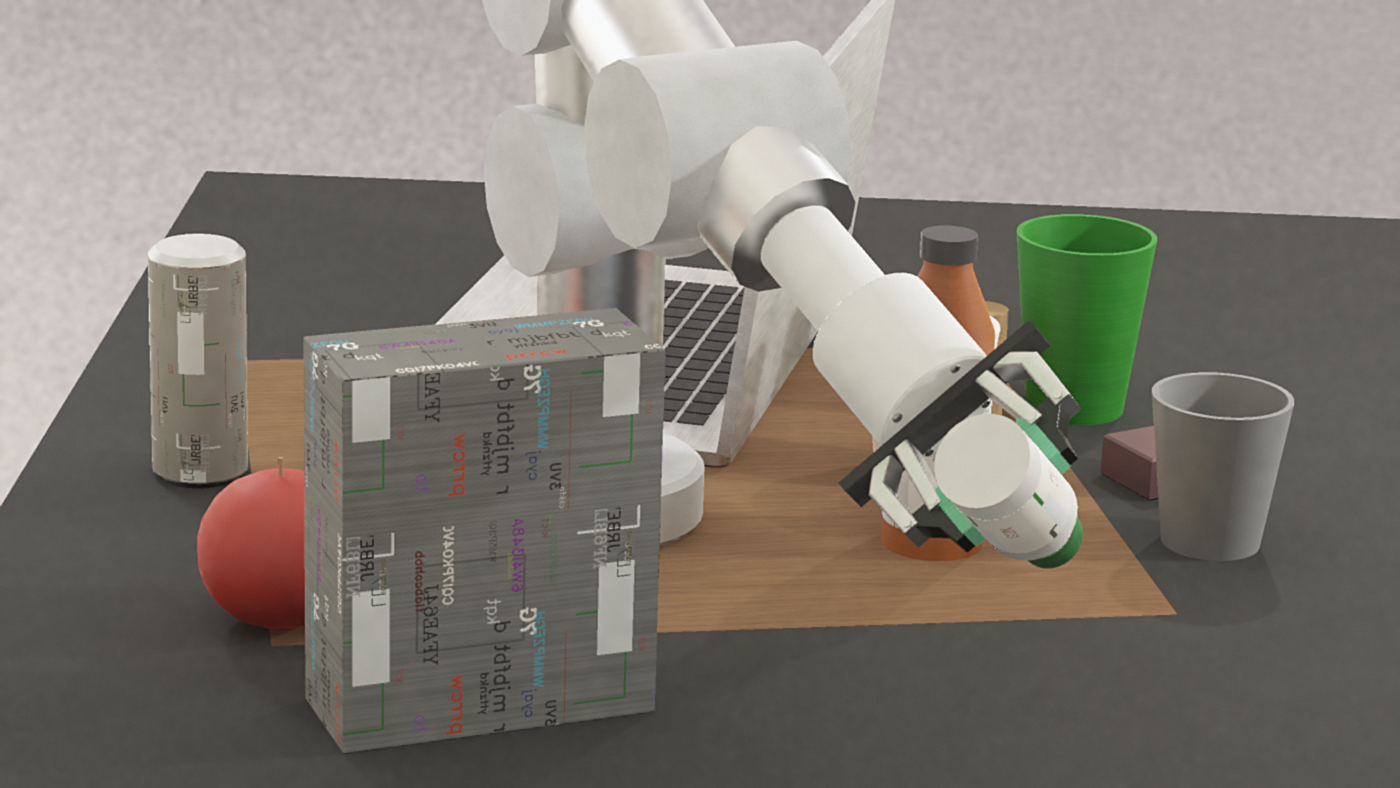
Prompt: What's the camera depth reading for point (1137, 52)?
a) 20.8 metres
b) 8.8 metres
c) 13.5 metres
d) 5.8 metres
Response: d)

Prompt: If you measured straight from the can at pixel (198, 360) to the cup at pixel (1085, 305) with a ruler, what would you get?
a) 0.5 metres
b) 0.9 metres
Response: a)

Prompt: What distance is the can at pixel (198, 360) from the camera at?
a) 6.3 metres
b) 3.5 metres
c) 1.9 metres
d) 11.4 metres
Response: c)

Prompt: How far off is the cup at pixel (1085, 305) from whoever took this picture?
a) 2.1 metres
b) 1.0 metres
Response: a)

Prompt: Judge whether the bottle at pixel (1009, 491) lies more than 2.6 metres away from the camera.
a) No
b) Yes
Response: a)

